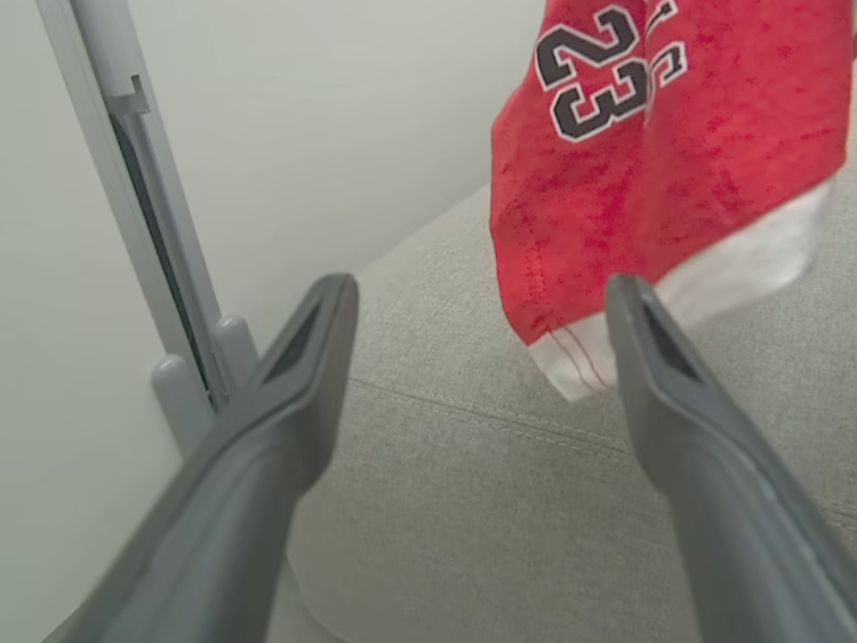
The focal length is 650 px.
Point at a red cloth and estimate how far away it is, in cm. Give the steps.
Pixel: (667, 131)
Opposite edges: (532, 61), (847, 110)
Size in the image = √((847 − 532)² + (110 − 61)²) = 319 px
Real size ≈ 8.6 cm
Distance from the camera = focal length × real size ÷ size in the image = 650 × 8.6 ÷ 319 = 17.5 cm
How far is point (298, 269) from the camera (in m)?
0.78
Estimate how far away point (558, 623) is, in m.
0.34
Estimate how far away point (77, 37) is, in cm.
53.2
